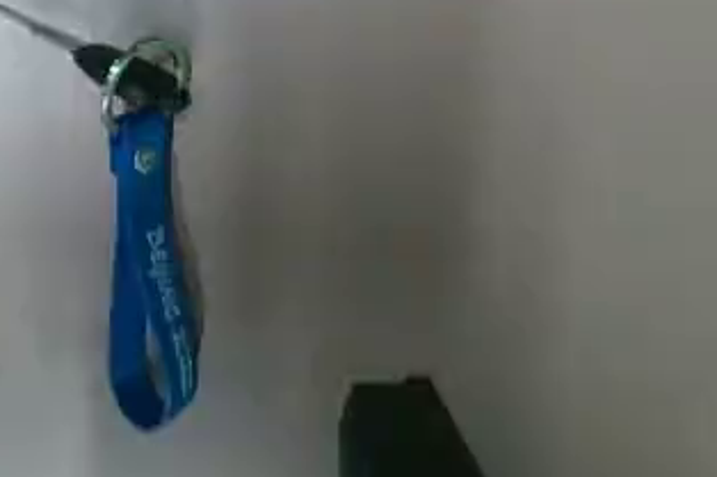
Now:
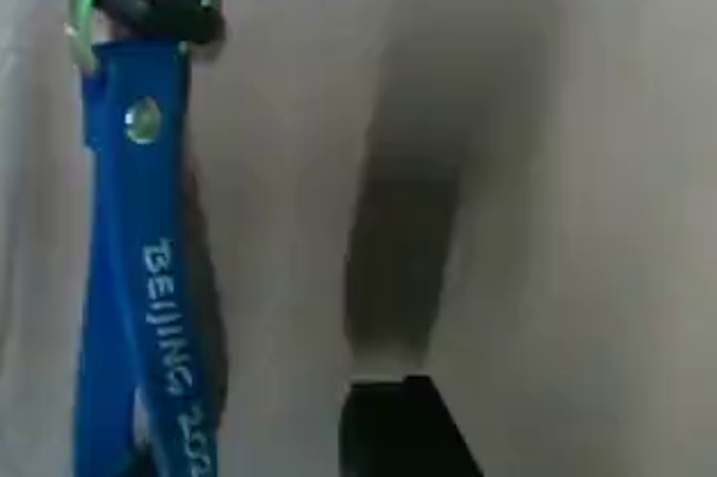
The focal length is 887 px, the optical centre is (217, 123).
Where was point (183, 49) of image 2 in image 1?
[167, 114]
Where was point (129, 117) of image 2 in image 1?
[135, 157]
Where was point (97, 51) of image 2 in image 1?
[116, 119]
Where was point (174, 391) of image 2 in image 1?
[169, 319]
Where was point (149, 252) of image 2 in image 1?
[150, 234]
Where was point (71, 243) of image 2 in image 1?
[103, 233]
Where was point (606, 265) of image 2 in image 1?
[444, 239]
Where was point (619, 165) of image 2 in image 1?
[448, 174]
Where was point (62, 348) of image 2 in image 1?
[99, 300]
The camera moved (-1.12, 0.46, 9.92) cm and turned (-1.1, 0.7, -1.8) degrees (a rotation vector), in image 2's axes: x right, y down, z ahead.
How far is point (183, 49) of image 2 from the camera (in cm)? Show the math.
Match in image 1: (167, 114)
Lens distortion: small
Corrected for the turn = (167, 114) rotated by (1.1, -0.7, 1.8) degrees = (157, 95)
Shift in y = 95 - 49 = 46 px
Pixels from centre = 95 - 123 = -28 px
Depth = (focal length · move down - pixels from centre · move ahead) / shift = (887 · 0.46 - (-28) · 9.92) / 46 = (408.02 - (-277.76)) / 46 = 685.78 / 46 = 14.9 cm
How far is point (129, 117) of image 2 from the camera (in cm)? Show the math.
Match in image 1: (135, 157)
Lens distortion: small
Corrected for the turn = (135, 157) rotated by (1.1, -0.7, 1.8) degrees = (123, 137)
Shift in y = 137 - 117 = 20 px
Pixels from centre = 137 - 123 = 14 px
Depth = (focal length · move down - pixels from centre · move ahead) / shift = (887 · 0.46 - 14 · 9.92) / 20 = (408.02 - 138.88) / 20 = 269.14 / 20 = 13.5 cm
